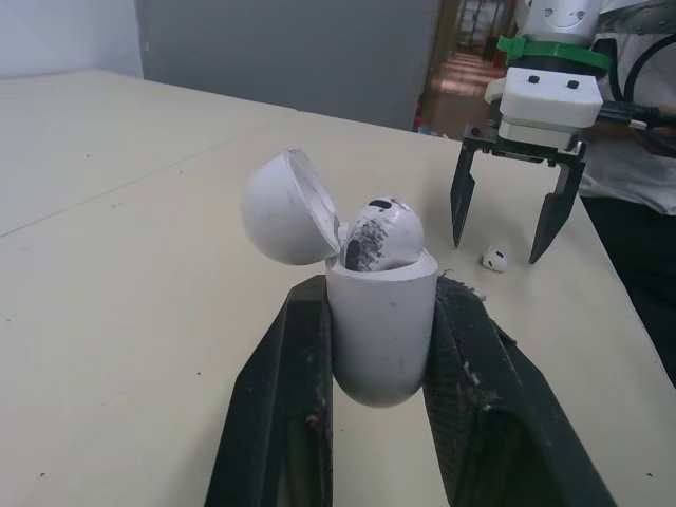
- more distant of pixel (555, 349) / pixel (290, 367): pixel (555, 349)
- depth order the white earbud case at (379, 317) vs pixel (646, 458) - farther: pixel (646, 458)
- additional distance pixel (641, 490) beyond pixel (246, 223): 3 inches
